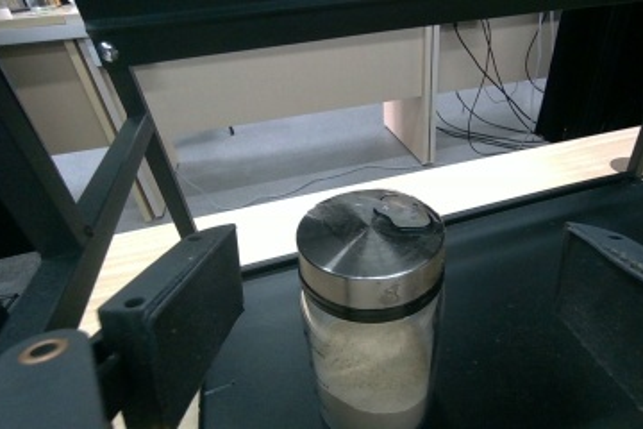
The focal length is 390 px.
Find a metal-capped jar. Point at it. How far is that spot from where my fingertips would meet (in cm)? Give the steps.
Where the fingertips would meet: pixel (400, 240), depth: about 11.4 cm
Metal-capped jar: pixel (372, 231), depth: about 13.9 cm
Forward = object depth - fingertip depth = 13.9 - 11.4 = 2.5 cm
Right of the fingertips: about -0.8 cm
Down from the fingertips: about -0.2 cm
Total distance = sqrt(forward^2 + right^2 + down^2) = sqrt(2.5^2 + (-0.8)^2 + (-0.2)^2) = 2.6 cm
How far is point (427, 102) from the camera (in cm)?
164.4
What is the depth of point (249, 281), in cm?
27.6
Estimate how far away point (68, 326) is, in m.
0.091
